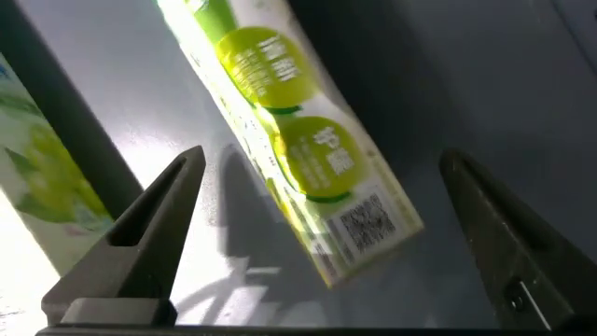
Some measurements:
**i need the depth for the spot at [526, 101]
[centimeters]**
16.5 cm

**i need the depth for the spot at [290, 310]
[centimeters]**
14.8 cm

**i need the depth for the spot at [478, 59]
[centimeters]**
16.5 cm

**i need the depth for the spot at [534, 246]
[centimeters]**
7.9 cm

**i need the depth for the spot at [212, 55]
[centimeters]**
10.5 cm

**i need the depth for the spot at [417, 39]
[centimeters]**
16.4 cm

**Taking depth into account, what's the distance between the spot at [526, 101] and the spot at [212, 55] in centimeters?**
16.3 cm

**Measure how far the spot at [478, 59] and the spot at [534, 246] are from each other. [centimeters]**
12.1 cm

